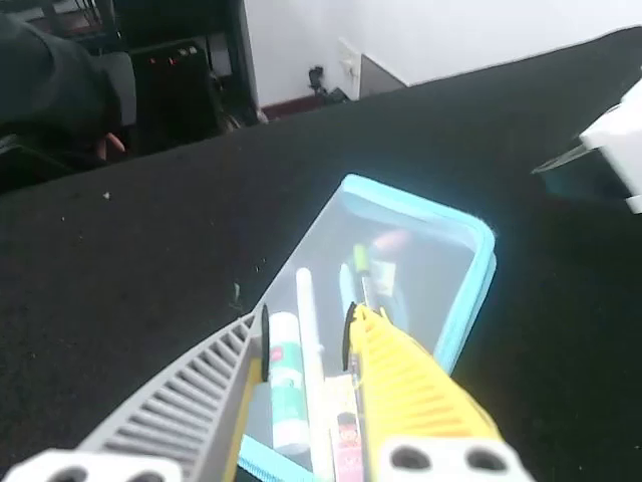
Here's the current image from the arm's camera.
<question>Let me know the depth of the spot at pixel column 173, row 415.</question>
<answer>The depth is 0.084 m.</answer>
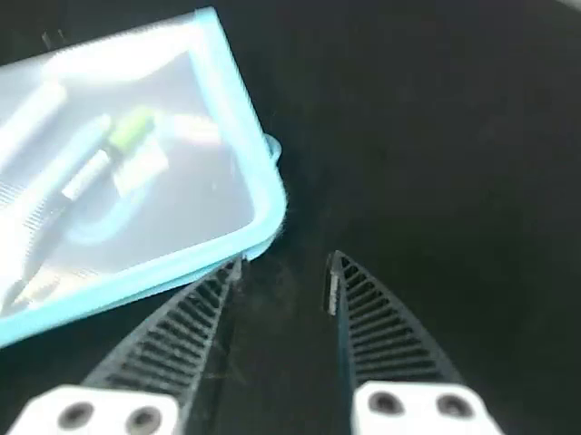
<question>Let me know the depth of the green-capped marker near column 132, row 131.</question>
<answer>The depth is 0.229 m.</answer>
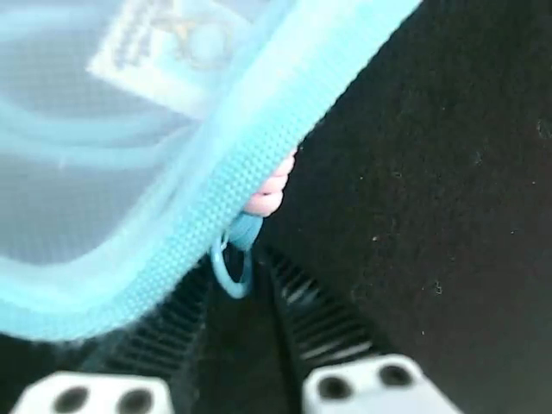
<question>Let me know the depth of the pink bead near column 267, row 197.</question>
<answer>The depth is 0.119 m.</answer>
